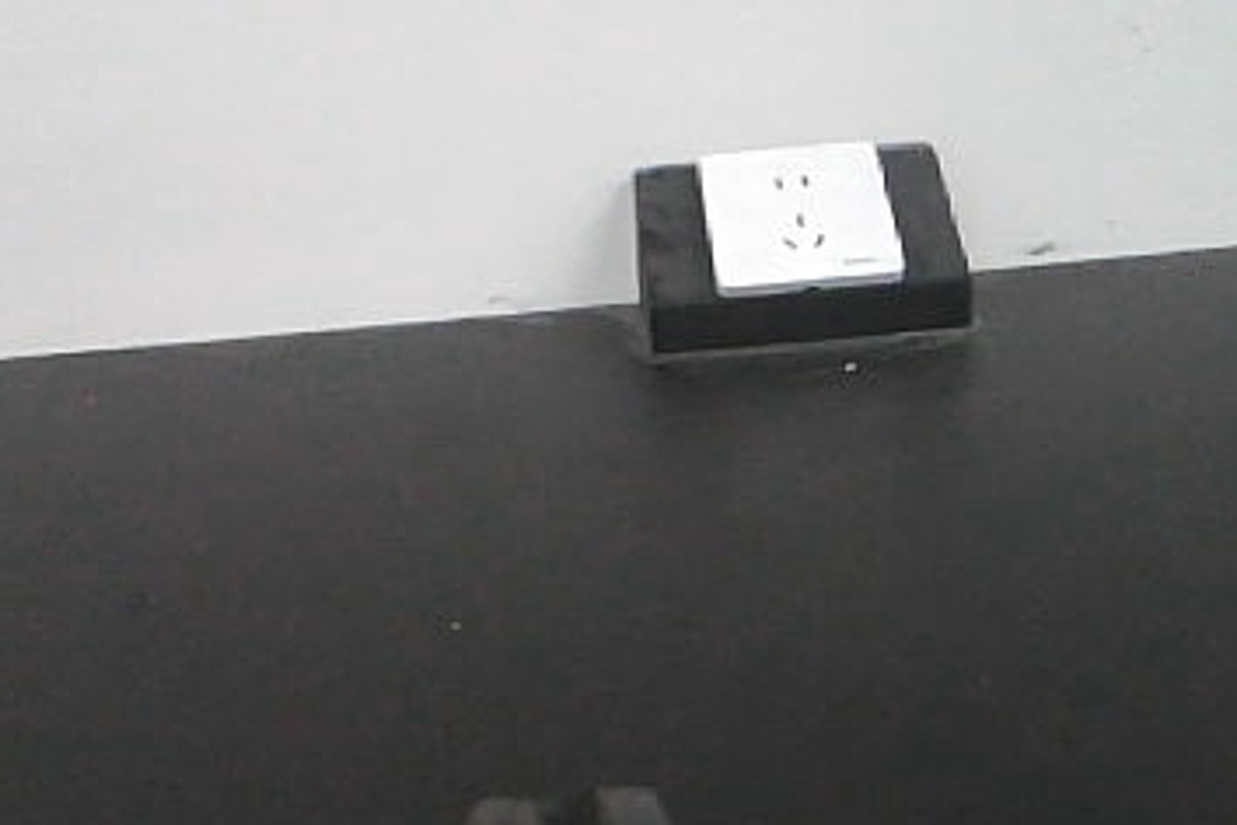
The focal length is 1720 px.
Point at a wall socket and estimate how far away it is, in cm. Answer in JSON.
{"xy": [798, 214], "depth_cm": 80.2}
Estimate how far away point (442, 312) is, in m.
0.87
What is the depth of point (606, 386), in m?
0.75
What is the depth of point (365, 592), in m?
0.57
